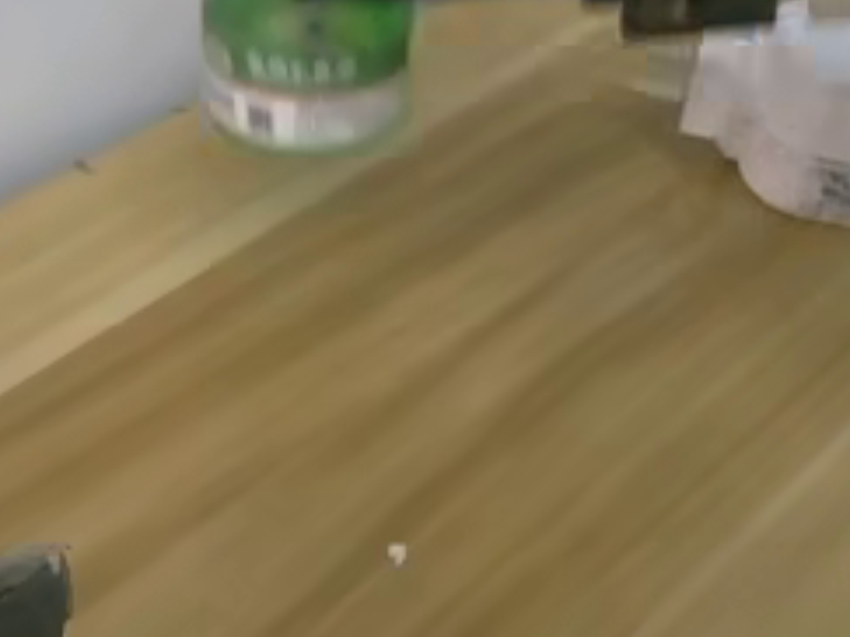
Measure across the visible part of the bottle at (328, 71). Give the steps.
Physical span ≈ 5.1 cm
Edge pixels: (199, 37), (405, 92)
Span in pixels = sqrt((405 - 199)^2 + (92 - 37)^2) = 213 px
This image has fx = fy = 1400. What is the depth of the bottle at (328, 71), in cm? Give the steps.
Distance from the camera = focal length * physical span / span in pixels = 1400 * 5.1 / 213 = 33.5 cm
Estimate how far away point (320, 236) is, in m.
0.359
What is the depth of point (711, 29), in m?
0.243
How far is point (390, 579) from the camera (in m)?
0.287
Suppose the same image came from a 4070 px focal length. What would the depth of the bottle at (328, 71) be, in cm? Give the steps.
Distance from the camera = focal length * physical span / span in pixels = 4070 * 5.1 / 213 = 97.5 cm
